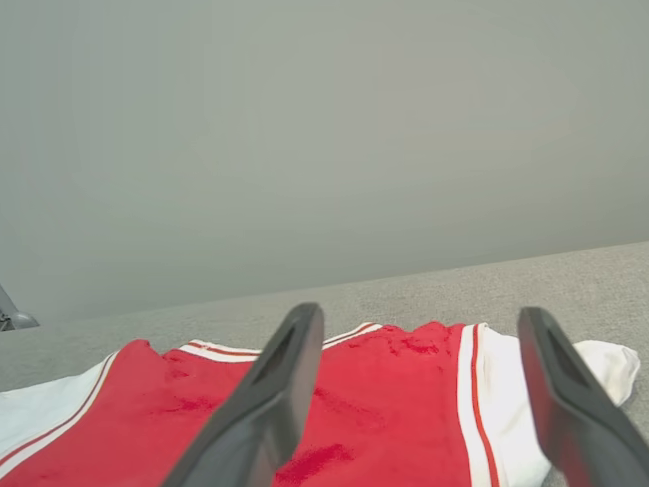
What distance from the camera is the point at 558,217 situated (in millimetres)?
581

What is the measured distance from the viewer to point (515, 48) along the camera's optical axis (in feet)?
1.674

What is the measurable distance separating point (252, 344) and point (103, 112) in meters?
0.434

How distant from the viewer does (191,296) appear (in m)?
0.795

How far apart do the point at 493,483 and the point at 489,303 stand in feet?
0.609

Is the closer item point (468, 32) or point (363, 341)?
point (363, 341)

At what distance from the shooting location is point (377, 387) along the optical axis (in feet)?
0.994

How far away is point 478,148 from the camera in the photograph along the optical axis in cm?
56.9

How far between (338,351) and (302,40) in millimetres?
379

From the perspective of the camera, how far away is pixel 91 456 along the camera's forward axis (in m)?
0.316

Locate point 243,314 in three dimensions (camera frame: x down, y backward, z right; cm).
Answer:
(6.6, -46.4, -7.3)

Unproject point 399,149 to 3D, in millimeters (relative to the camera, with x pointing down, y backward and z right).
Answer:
(-114, -597, 92)

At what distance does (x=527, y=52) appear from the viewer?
1.669 ft

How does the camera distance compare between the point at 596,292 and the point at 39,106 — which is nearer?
the point at 596,292

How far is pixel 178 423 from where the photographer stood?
32.0 centimetres

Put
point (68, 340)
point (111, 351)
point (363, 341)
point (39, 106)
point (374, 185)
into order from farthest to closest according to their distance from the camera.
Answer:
point (39, 106)
point (374, 185)
point (68, 340)
point (111, 351)
point (363, 341)

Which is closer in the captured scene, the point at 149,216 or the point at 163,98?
the point at 163,98

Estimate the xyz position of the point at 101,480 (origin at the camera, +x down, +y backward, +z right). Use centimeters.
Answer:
(13.6, -29.0, -12.6)

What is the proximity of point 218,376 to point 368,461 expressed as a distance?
15.7 cm

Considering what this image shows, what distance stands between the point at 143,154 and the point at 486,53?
45.5 centimetres

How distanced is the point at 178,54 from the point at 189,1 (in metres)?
0.062

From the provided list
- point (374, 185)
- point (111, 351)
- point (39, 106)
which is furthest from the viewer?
point (39, 106)

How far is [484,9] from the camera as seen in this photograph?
50.2 centimetres
